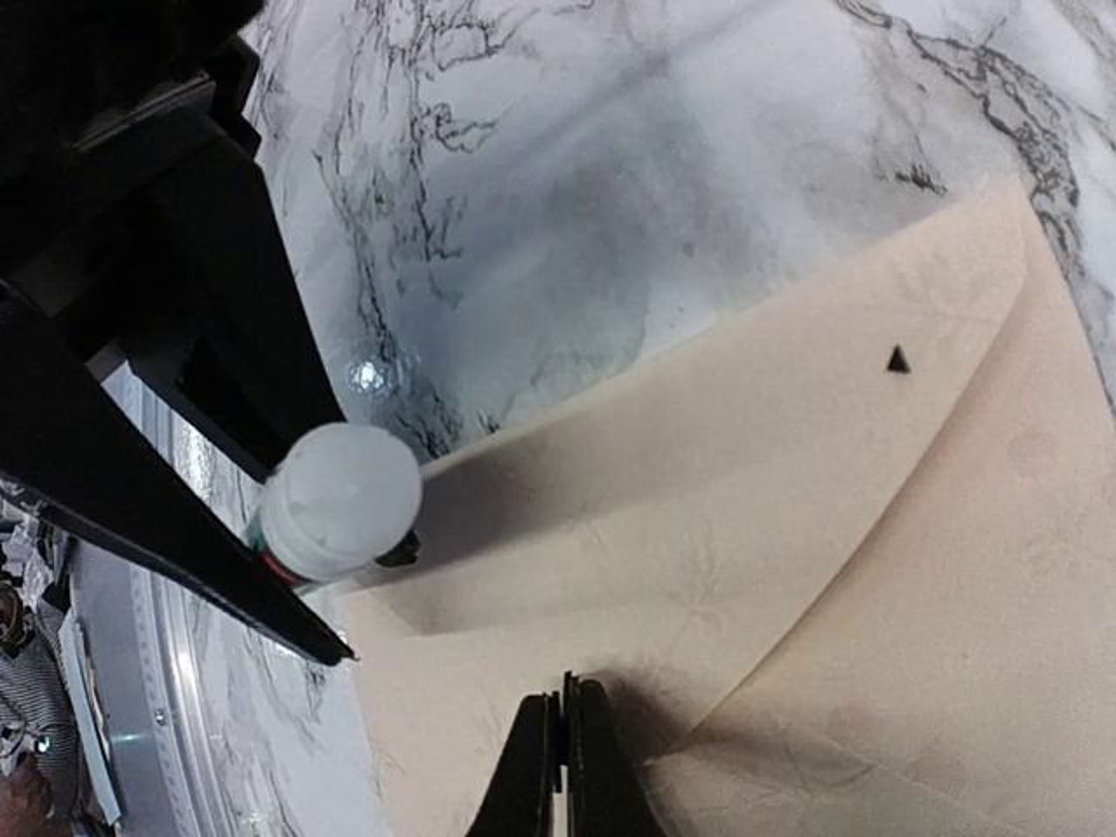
- Were this image turned on its side counterclockwise, would the white cap at 342,497 be shown above or below the envelope?
a: below
b: above
- a
- Would pushing the envelope to the right, as seen from the camera, move it toward the white cap at 342,497?
a: no
b: yes
- a
